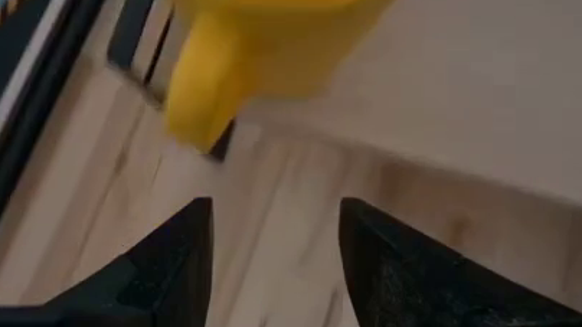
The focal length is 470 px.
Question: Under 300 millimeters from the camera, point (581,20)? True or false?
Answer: true

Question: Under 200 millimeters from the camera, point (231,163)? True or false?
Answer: false

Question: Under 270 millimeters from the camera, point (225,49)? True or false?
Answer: true

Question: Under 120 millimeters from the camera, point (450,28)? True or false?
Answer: false

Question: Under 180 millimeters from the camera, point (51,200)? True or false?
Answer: false

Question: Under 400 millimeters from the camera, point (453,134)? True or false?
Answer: true

